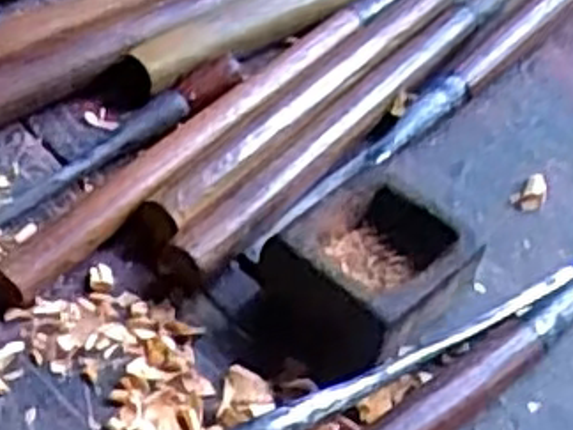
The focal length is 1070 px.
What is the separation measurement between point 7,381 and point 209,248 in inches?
2.84

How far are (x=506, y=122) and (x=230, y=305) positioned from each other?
0.415 feet

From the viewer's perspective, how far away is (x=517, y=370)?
318 mm

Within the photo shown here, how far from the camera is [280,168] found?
0.352m

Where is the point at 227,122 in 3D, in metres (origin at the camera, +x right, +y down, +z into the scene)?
(-0.020, -0.031, 0.364)

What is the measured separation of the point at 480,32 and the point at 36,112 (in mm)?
166

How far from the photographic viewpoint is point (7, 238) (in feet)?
1.095

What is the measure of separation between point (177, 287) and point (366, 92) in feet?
0.334

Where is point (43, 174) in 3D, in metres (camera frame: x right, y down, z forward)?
(-0.082, -0.014, 0.357)

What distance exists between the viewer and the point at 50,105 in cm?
37.8

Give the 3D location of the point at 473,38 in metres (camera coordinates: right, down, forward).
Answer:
(0.067, -0.065, 0.409)

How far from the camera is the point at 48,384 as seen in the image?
302 mm

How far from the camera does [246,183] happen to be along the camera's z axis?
1.134ft

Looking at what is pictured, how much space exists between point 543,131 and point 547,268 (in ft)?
0.216

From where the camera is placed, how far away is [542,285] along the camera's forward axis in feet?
1.115

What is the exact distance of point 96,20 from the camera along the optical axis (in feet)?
1.275

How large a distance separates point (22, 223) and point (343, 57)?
0.432ft

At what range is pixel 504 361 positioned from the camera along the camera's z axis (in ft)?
1.025
